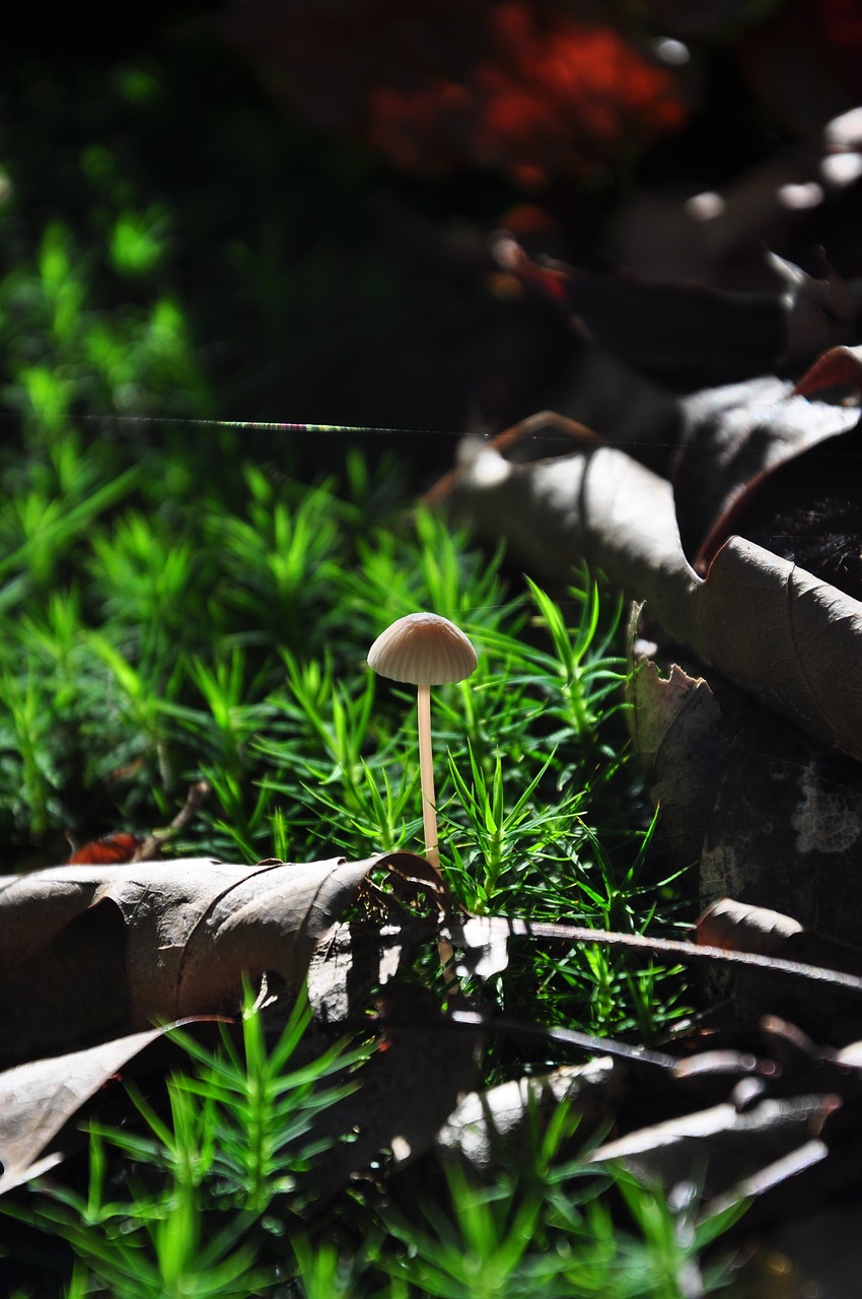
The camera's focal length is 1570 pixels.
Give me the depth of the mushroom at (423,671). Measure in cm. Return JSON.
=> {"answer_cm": 20.5}
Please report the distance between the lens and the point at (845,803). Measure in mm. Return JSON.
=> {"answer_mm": 205}
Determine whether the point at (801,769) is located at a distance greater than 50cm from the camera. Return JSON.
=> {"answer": false}
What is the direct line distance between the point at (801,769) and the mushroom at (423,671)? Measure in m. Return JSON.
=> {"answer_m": 0.053}
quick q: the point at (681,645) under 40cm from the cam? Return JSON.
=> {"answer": true}
